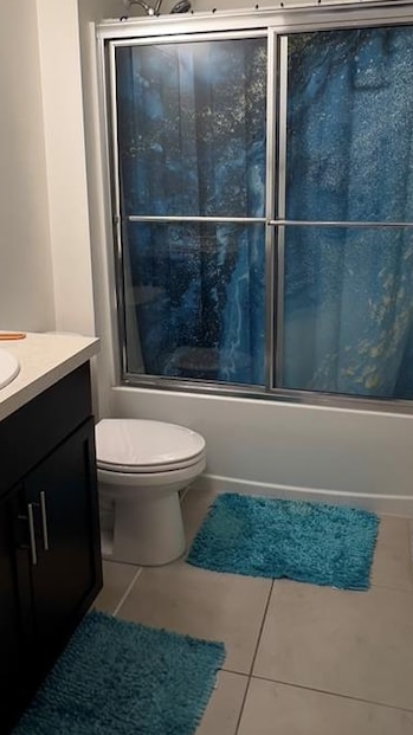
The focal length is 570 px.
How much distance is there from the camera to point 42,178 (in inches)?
84.3

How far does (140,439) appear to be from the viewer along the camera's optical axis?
2145 mm

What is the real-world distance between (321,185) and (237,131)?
0.42 metres

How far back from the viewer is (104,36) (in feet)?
6.78

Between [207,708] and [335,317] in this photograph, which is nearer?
[207,708]

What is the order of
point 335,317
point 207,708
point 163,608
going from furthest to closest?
point 335,317
point 163,608
point 207,708

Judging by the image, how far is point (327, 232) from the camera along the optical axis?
87.7 inches

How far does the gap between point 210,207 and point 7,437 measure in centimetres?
140

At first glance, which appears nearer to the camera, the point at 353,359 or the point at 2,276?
the point at 2,276

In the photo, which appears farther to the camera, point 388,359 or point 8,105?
point 388,359

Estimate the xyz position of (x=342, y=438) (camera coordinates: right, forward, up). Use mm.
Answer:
(551, 2359, -271)

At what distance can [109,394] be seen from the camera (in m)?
2.59

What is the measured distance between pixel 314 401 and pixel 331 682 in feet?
3.25

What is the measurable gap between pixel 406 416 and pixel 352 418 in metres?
0.21

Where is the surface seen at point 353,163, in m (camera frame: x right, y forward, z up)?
(0.58, 2.13, 0.80)

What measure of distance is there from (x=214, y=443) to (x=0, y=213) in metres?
1.31

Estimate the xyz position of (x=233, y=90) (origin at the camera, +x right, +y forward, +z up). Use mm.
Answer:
(112, 2175, 1137)

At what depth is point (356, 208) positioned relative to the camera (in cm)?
217

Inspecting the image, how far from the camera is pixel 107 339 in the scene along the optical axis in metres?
2.46

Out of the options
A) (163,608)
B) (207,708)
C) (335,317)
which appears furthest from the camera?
(335,317)

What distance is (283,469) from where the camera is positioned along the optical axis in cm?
249

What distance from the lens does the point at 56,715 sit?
5.31 ft

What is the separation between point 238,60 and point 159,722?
220 centimetres
